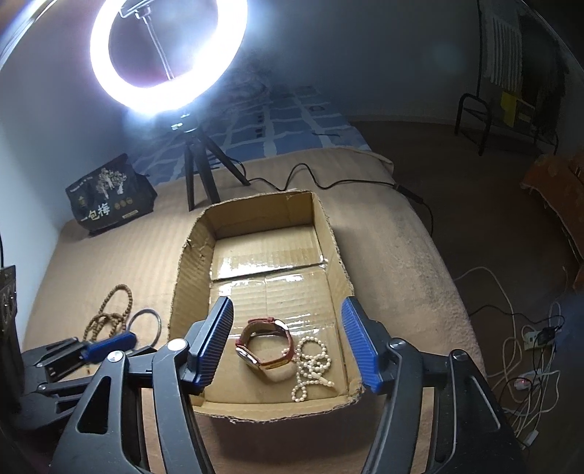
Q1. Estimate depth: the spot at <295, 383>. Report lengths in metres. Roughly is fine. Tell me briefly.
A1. About 0.19 meters from the camera.

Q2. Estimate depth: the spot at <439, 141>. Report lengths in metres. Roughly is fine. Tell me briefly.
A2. About 1.15 meters from the camera.

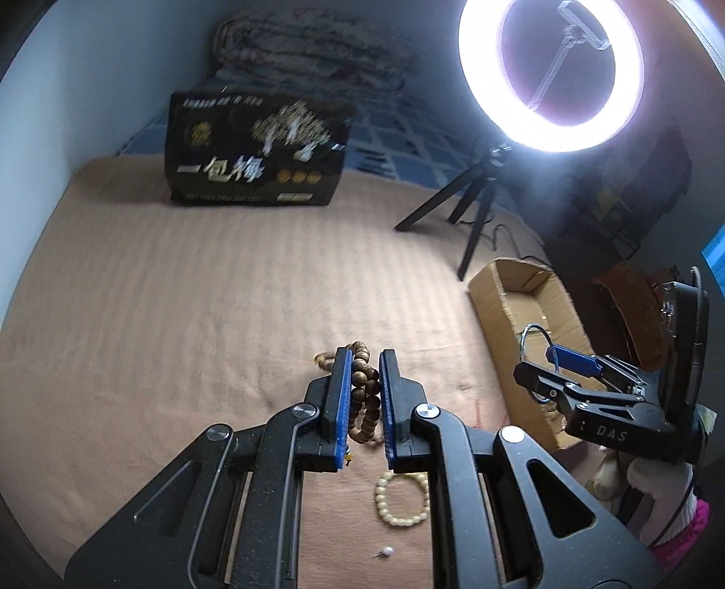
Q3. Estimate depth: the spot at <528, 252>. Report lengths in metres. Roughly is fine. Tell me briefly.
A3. About 0.53 meters from the camera.

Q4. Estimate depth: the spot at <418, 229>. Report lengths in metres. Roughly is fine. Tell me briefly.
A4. About 0.43 meters from the camera.

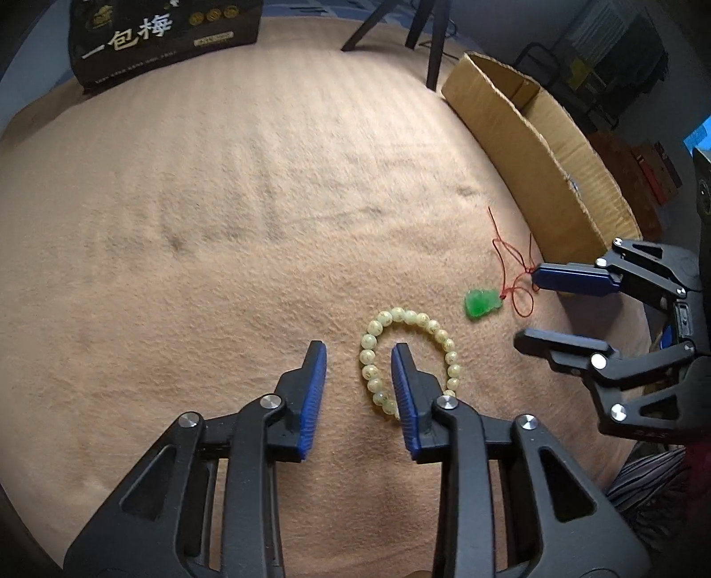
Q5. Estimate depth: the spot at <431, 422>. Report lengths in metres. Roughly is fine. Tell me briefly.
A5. About 0.07 meters from the camera.

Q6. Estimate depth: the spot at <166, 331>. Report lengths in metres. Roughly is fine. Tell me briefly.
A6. About 0.11 meters from the camera.

